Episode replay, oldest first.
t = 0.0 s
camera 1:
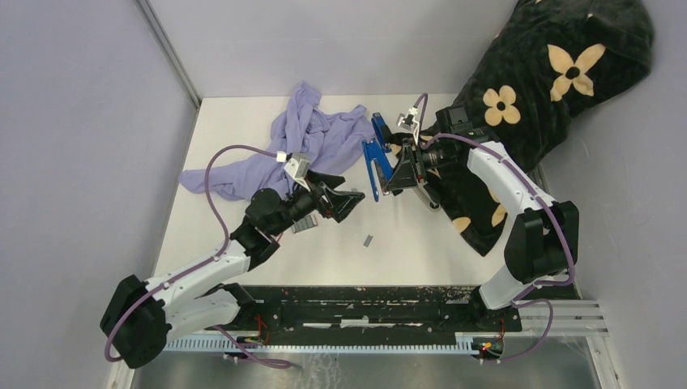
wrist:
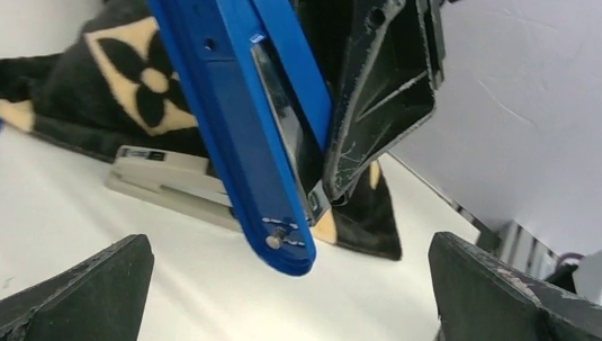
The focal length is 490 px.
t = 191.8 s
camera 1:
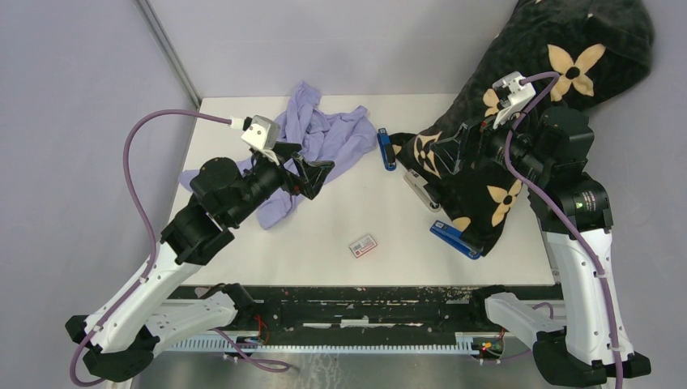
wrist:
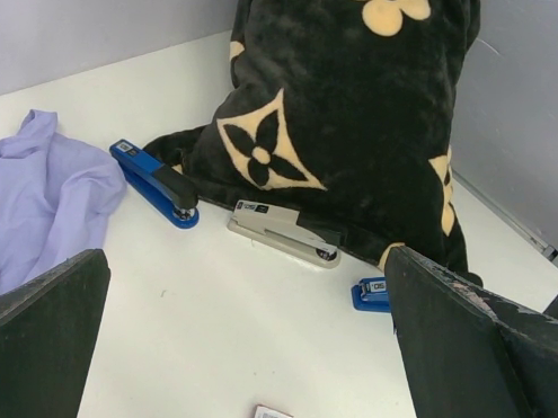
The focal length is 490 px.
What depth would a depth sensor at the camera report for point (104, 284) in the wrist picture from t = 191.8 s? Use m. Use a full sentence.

In camera coordinates, point (104, 284) in the wrist picture from t = 191.8 s has a depth of 0.147 metres.

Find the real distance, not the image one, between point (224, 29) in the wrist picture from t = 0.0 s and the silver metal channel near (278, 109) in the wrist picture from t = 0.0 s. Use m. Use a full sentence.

As the crow flies, point (224, 29) in the wrist picture from t = 0.0 s to the silver metal channel near (278, 109) in the wrist picture from t = 0.0 s is 0.042 metres.

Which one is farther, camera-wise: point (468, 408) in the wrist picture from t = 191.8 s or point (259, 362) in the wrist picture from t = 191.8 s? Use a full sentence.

For point (468, 408) in the wrist picture from t = 191.8 s versus point (259, 362) in the wrist picture from t = 191.8 s, the deeper object is point (259, 362) in the wrist picture from t = 191.8 s.

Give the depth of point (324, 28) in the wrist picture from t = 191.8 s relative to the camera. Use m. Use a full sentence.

The camera depth at point (324, 28) in the wrist picture from t = 191.8 s is 0.585 metres.

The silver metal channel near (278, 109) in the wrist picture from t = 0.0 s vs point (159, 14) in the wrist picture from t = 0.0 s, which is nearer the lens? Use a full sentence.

Of point (159, 14) in the wrist picture from t = 0.0 s and the silver metal channel near (278, 109) in the wrist picture from t = 0.0 s, the one nearer the lens is point (159, 14) in the wrist picture from t = 0.0 s.

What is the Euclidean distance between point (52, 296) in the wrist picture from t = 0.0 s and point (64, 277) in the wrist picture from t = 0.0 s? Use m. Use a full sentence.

The direct distance between point (52, 296) in the wrist picture from t = 0.0 s and point (64, 277) in the wrist picture from t = 0.0 s works out to 0.013 metres.

